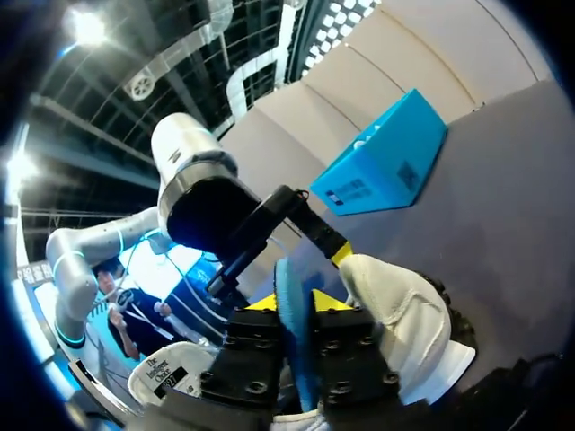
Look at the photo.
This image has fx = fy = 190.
Pixel [414, 345] is how far from the camera? Give it in feet.
0.2

For this image, determine the depth of pixel [244, 118]. Give it in feet.
5.4

What's the depth to pixel [224, 266]? Give it in feet.
0.6

Which is nearer to the camera, would you say: pixel [383, 82] or pixel [333, 184]?
pixel [333, 184]

